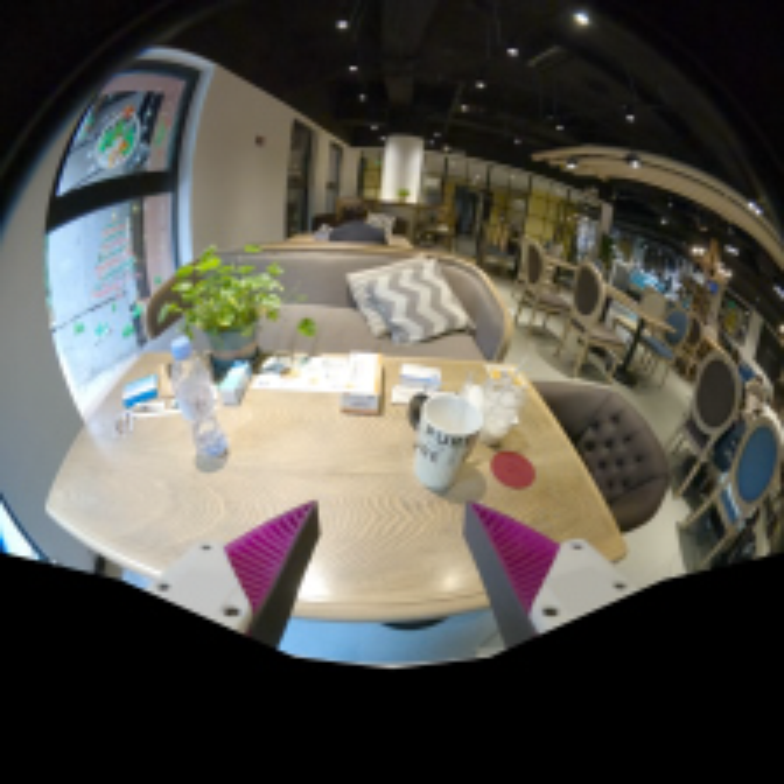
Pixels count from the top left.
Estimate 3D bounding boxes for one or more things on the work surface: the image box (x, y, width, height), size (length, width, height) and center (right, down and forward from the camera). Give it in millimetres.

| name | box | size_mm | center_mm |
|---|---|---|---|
| white mug | [410, 392, 73, 98] | [119, 98, 130] | [67, 77, 474] |

